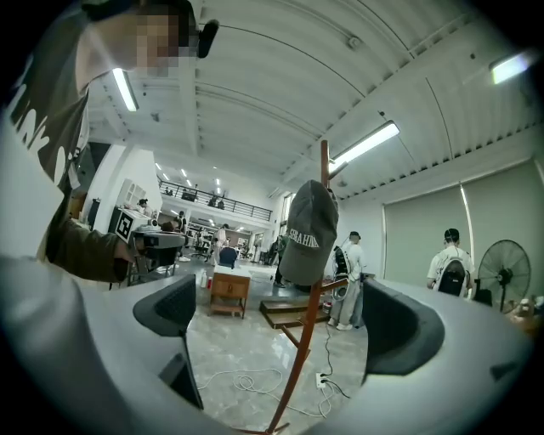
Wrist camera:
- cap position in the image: [307, 227]
